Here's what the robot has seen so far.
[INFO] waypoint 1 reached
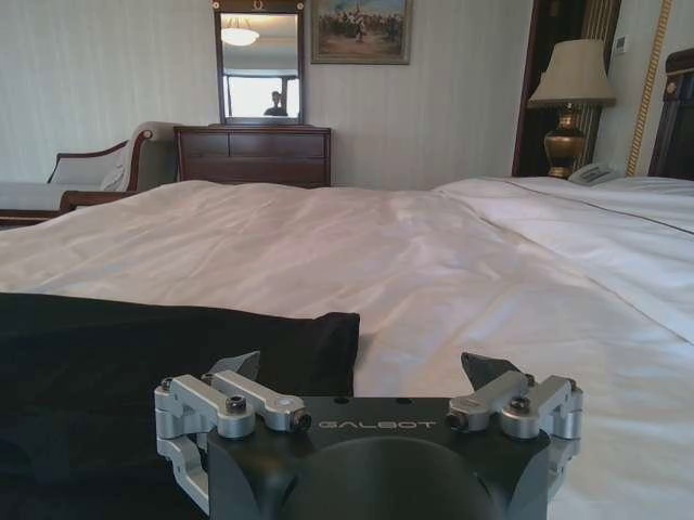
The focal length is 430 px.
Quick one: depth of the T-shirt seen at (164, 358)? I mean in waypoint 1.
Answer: The T-shirt seen at (164, 358) sits about 1.4 ft away.
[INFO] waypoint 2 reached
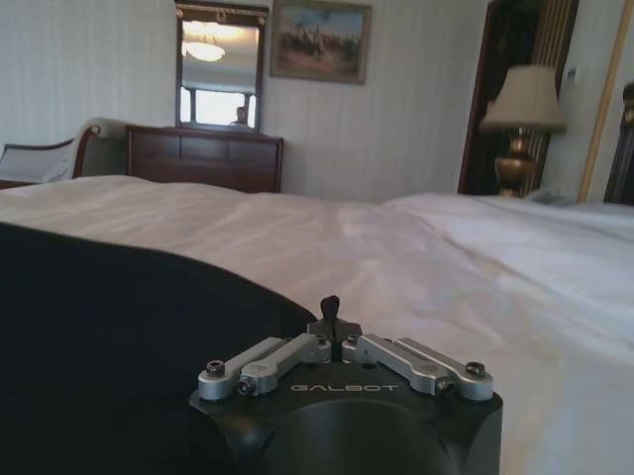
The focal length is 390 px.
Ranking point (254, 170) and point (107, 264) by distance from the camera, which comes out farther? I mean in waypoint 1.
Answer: That's point (254, 170).
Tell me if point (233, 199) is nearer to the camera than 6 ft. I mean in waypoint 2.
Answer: yes
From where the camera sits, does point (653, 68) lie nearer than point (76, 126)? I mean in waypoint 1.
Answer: yes
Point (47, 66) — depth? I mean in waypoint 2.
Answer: Approximately 10.4 ft.
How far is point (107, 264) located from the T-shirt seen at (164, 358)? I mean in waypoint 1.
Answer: Estimated: 1.2 ft.
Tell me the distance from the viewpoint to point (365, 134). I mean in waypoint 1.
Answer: 11.9 ft or so.
